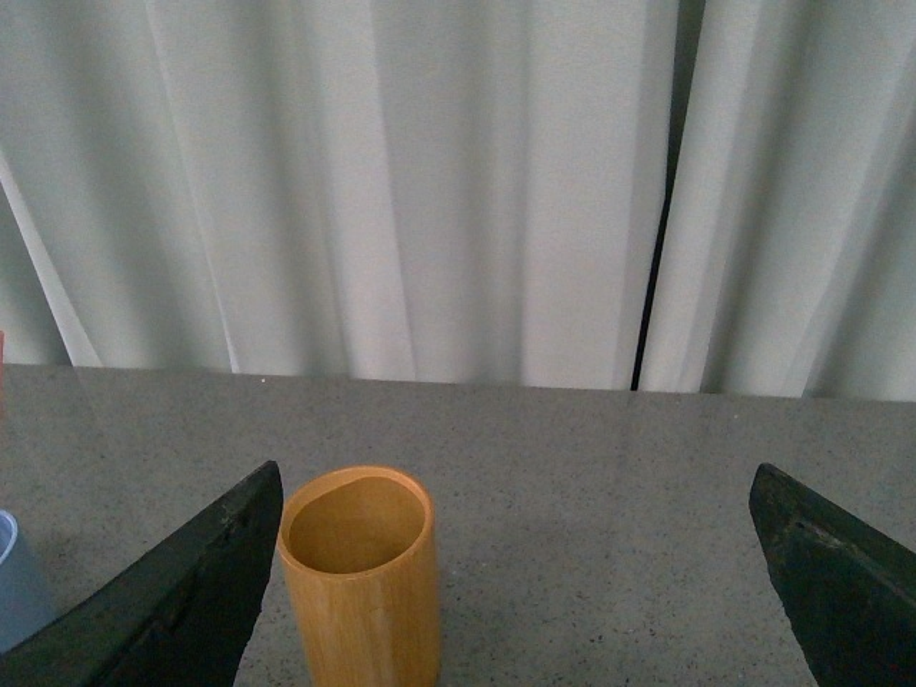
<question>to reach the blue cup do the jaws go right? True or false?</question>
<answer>False.</answer>
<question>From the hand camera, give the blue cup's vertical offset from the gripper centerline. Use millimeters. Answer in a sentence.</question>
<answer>Move 229 mm down.</answer>
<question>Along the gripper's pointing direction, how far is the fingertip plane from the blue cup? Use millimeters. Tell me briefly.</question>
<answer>Estimated 137 mm.</answer>
